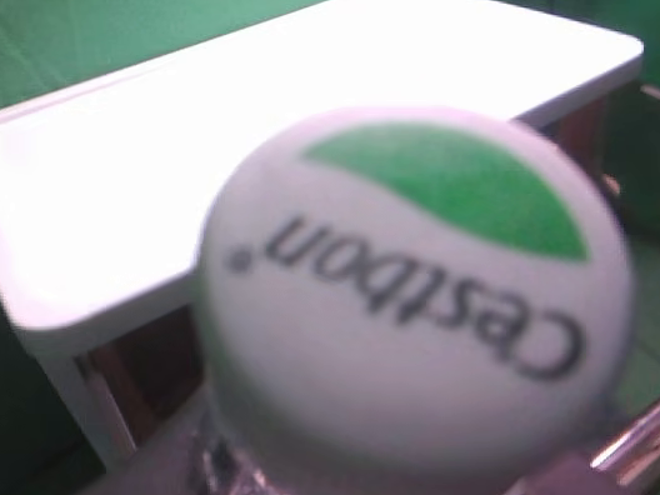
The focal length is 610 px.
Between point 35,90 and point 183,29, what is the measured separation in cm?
10.5

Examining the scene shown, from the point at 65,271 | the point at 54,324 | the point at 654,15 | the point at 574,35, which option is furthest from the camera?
the point at 654,15

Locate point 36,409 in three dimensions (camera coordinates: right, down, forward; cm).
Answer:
(-23.4, 12.9, 50.5)

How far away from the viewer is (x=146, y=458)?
0.080 m

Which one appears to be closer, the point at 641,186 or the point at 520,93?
the point at 520,93

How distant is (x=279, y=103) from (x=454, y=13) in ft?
0.522

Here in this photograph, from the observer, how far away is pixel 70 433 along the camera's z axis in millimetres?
535

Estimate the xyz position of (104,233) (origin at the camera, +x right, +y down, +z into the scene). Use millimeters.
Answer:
(-95, -6, 264)

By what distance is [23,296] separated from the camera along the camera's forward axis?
234mm

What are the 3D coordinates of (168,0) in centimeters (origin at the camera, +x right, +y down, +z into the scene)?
(-10.8, -16.5, 41.3)

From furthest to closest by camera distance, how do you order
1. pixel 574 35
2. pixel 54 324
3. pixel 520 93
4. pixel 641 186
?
1. pixel 641 186
2. pixel 574 35
3. pixel 520 93
4. pixel 54 324

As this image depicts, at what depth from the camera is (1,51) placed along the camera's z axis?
1.210 ft

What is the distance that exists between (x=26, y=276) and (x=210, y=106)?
0.503 ft

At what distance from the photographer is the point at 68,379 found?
0.240 meters

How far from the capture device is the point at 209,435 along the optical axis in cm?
8.4

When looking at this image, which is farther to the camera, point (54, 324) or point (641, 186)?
point (641, 186)

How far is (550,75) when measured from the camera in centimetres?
32.2

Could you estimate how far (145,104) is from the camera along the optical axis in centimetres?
37.0

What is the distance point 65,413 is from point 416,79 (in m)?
0.397

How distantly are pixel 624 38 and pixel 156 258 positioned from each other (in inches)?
11.04

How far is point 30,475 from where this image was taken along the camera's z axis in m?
0.526

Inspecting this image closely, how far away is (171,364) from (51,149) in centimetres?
15.4

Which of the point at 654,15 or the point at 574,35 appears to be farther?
the point at 654,15
